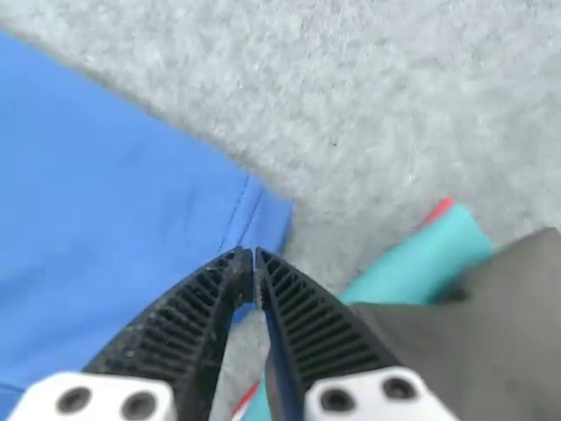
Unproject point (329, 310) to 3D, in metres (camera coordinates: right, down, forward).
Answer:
(0.014, 0.027, 0.102)

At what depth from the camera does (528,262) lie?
0.142 meters

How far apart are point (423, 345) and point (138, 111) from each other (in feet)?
0.449

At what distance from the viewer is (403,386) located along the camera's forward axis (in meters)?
0.078

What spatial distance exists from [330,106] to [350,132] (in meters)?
0.015

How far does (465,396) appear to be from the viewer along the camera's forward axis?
0.129m

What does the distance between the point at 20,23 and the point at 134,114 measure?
54mm

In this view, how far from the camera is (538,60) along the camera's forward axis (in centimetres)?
18.7

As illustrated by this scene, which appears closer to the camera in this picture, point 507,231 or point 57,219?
point 57,219

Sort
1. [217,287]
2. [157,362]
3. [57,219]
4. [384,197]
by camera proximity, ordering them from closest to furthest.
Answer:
[157,362]
[217,287]
[57,219]
[384,197]

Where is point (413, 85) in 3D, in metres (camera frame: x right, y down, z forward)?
(0.062, -0.054, 0.181)

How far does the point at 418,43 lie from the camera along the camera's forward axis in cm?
17.8

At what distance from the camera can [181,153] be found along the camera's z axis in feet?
0.534

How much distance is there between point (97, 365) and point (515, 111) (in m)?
0.201

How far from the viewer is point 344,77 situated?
176 millimetres

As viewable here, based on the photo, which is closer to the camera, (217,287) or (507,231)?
(217,287)

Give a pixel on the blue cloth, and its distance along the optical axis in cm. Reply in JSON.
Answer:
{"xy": [105, 175], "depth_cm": 16.1}

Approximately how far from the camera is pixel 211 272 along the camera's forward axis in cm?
11.8
